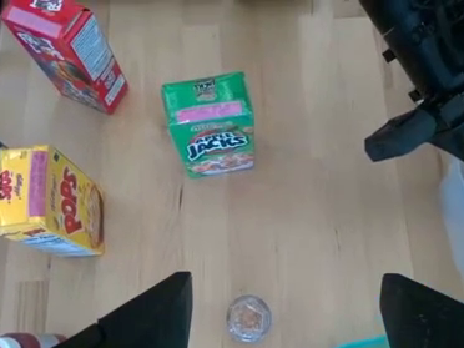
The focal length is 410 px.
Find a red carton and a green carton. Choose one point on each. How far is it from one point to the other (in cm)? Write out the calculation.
Red carton: at (53, 25), depth ≈ 35.7 cm
Green carton: at (206, 104), depth ≈ 33.1 cm
Offset across the image ≈ 16.0 cm
Depth offset = 35.7 - 33.1 = 2.6 cm
Straight-line distance = √(offset across the image² + depth offset²) = √(16.0² + 2.6²) = 16.2 cm
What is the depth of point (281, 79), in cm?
48.1
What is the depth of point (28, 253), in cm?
42.6
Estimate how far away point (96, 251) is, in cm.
40.8
